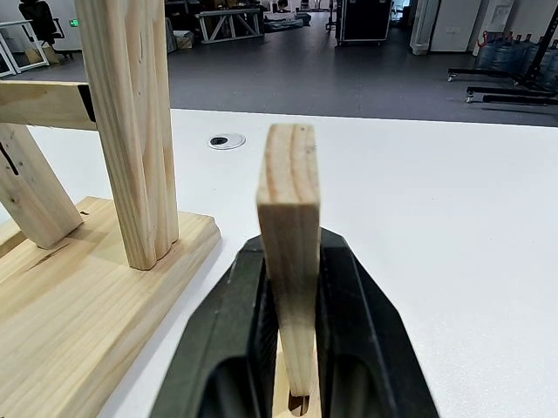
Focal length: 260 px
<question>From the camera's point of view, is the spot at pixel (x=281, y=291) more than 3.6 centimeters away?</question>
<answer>Yes.</answer>
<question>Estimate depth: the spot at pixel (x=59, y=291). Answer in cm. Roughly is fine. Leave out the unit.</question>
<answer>19</answer>
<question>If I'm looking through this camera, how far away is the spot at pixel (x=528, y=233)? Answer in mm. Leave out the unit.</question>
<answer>256</answer>
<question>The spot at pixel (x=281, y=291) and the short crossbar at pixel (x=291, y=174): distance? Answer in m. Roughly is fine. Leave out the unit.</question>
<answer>0.03</answer>
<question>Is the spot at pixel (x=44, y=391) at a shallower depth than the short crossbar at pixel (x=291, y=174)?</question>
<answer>No.</answer>
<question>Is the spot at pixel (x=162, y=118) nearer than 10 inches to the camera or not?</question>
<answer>Yes.</answer>
